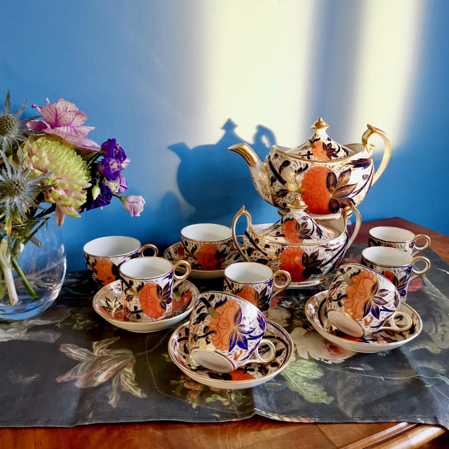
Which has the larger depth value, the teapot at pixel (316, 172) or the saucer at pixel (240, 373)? teapot
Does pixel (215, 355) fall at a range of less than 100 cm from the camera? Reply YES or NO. YES
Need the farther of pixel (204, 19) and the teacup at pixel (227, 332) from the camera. pixel (204, 19)
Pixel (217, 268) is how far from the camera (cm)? 87.2
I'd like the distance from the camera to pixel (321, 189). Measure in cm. 84.0
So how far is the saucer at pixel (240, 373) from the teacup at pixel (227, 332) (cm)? 5.4
